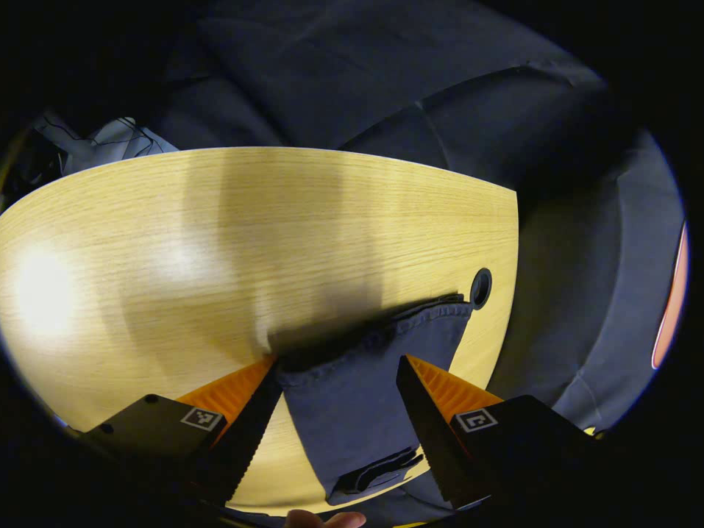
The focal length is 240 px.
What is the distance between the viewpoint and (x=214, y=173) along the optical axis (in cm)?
10.8

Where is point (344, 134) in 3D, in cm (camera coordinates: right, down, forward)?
(-1.4, -31.4, 43.4)

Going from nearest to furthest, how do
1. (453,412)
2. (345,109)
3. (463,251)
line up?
(453,412), (463,251), (345,109)

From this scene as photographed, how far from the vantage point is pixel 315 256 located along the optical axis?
0.489 ft

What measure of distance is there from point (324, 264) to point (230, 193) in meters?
0.078

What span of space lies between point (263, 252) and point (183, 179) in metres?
0.071

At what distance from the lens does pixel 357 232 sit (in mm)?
163

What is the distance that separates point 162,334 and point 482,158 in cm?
52.2

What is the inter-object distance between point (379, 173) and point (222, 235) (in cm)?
12.2

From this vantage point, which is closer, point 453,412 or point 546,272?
point 453,412

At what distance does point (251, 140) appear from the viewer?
1.692 feet

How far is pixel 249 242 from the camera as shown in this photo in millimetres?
126

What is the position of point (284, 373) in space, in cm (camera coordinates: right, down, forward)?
(-4.2, 7.8, 12.8)

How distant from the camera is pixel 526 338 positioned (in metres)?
0.333

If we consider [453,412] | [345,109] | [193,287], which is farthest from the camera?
[345,109]

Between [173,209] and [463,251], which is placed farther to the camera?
[463,251]

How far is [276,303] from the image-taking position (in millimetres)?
139

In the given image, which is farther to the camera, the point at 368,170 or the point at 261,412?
the point at 368,170

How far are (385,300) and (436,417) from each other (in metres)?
0.116

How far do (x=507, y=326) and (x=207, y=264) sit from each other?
1.571ft

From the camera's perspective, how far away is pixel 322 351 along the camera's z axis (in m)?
0.155

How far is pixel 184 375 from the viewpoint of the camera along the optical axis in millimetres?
109

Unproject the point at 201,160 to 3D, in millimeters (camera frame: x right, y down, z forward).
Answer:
(-85, -67, 102)
